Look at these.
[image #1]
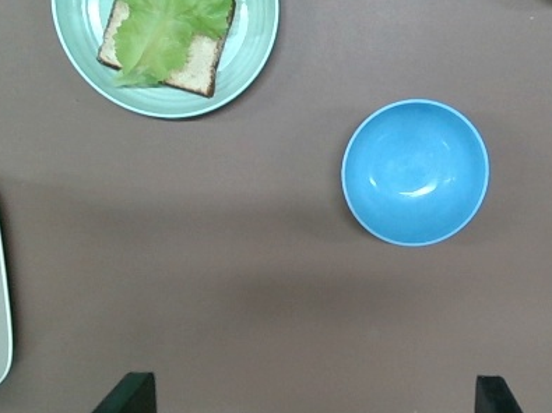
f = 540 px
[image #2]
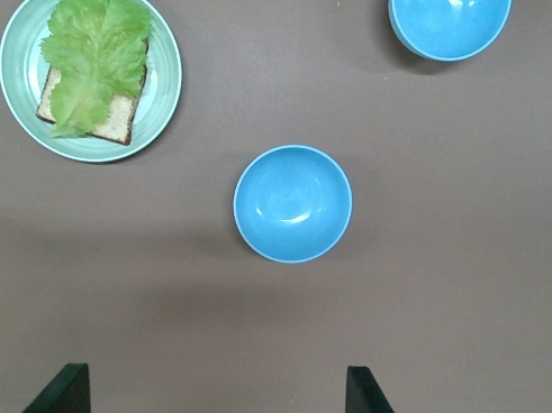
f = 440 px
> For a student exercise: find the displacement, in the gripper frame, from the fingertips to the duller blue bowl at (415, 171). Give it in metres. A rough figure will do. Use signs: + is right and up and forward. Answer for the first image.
[0.07, 0.04, 0.37]
